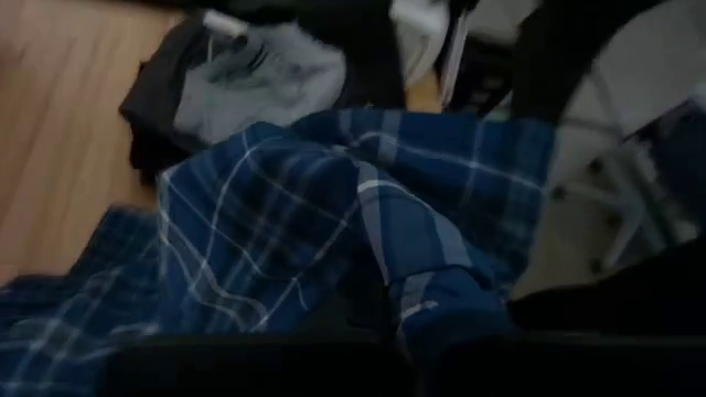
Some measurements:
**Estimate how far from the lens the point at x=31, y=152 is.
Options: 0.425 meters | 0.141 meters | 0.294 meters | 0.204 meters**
0.425 meters

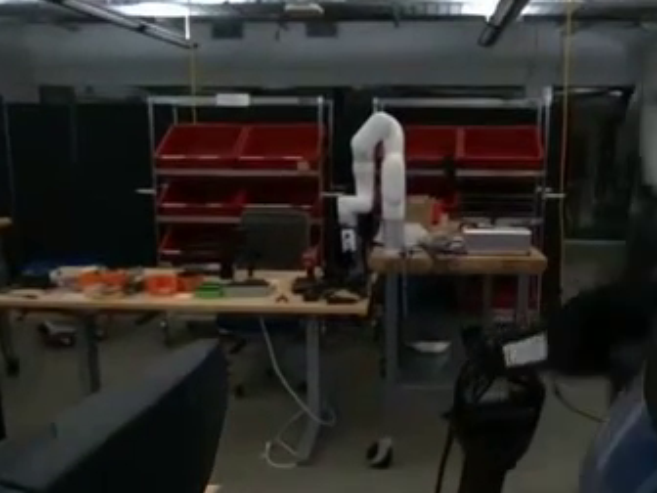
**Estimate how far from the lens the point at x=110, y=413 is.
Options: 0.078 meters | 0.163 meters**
0.078 meters

